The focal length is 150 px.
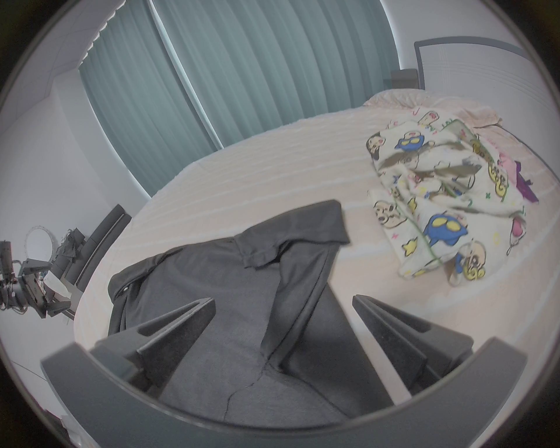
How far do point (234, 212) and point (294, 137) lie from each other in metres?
0.468

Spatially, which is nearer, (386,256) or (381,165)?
(386,256)

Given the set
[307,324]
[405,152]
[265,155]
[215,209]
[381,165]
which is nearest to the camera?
[307,324]

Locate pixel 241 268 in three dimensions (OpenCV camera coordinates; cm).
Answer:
(-4.9, 5.7, 19.0)

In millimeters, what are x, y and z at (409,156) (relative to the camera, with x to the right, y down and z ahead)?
(194, -101, 170)

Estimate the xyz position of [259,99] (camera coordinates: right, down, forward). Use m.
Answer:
(-0.168, -1.063, 1.052)

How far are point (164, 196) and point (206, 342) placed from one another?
86.9cm

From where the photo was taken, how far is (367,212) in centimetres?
19.0

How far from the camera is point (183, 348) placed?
2.05 inches

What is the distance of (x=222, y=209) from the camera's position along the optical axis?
1.110 feet

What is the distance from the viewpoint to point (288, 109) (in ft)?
3.614

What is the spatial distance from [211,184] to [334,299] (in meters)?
0.529

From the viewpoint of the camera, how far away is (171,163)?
5.032 ft

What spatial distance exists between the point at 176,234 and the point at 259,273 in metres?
0.291

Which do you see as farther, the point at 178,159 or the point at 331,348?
the point at 178,159

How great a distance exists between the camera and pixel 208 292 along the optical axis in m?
0.179

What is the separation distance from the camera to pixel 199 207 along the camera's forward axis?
0.398m

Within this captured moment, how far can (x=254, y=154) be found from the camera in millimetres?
582

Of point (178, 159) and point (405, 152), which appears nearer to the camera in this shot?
point (405, 152)

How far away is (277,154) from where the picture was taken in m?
0.482

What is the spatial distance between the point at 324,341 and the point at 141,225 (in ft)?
2.641

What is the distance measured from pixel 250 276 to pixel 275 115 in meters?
1.406

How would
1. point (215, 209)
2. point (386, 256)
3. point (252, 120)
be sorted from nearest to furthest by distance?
point (386, 256) → point (215, 209) → point (252, 120)
